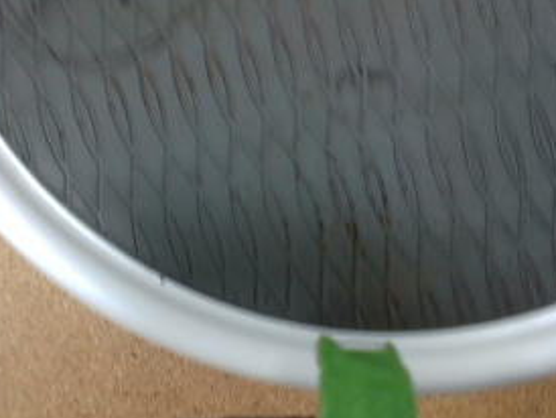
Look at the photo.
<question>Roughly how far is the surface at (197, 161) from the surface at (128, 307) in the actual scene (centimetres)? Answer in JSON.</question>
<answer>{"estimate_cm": 4.6}</answer>
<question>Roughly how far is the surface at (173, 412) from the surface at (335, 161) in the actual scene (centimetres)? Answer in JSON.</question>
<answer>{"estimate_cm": 24.6}</answer>
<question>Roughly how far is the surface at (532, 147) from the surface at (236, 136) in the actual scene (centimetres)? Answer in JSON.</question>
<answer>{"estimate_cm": 8.5}</answer>
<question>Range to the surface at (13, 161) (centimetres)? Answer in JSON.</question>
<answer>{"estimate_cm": 18.0}</answer>
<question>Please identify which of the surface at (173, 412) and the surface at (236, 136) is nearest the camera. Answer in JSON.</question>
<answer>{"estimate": "surface at (236, 136)"}</answer>
